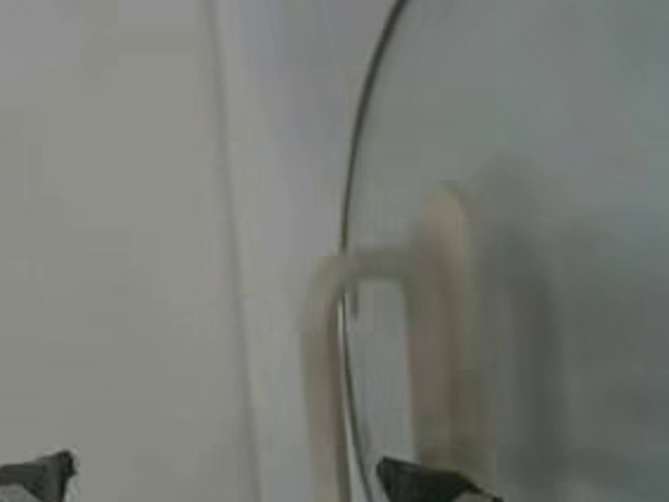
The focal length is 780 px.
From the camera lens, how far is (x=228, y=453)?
1.876 feet

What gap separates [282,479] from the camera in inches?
20.11

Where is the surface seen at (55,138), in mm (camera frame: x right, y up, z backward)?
(-206, 83, -553)

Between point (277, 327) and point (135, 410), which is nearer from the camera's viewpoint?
point (277, 327)

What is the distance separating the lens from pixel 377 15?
32.6cm

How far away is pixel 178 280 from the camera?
0.570 m

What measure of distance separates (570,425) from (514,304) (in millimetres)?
41

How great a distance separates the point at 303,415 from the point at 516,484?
194 mm

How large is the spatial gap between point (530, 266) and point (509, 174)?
29 mm

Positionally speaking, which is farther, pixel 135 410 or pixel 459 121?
pixel 135 410

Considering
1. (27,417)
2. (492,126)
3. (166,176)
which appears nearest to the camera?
(492,126)

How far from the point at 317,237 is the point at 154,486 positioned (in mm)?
259

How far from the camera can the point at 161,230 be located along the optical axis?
570 mm

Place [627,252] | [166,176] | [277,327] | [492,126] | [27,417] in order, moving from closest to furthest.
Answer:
[627,252] < [492,126] < [277,327] < [27,417] < [166,176]

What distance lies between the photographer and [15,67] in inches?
21.59

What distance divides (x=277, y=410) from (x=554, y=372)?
293 mm

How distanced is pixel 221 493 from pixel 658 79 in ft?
1.508

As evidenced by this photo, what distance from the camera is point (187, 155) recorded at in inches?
22.79

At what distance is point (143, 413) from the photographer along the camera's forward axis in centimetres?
55.6

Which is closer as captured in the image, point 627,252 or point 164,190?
point 627,252

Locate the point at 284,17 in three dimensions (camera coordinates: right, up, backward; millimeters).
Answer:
(-29, 127, -432)

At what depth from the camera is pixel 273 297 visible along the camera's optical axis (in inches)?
19.63

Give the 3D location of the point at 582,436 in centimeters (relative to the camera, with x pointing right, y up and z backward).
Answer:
(6.9, -5.3, -23.4)
